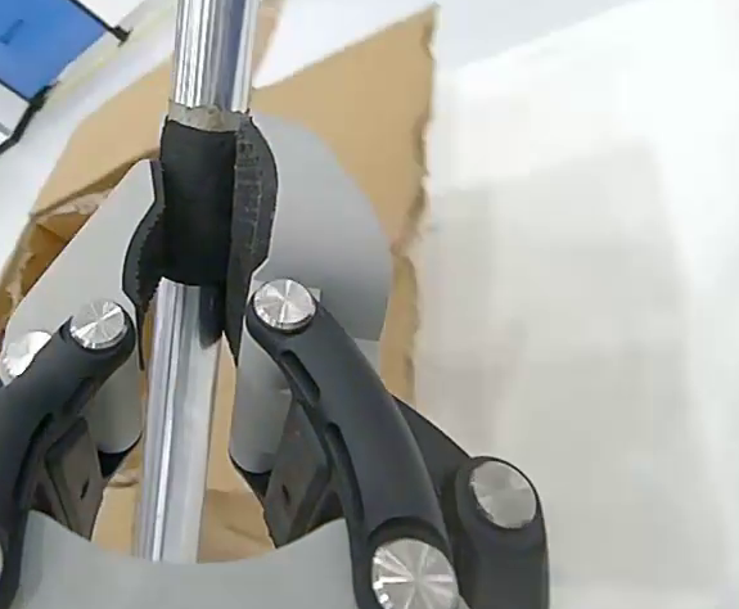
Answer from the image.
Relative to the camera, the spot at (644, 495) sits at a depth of 31.9cm.
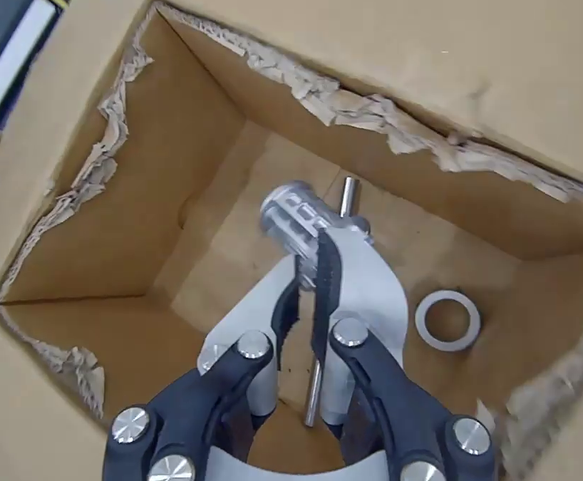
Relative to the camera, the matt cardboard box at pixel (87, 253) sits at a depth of 27.7cm.
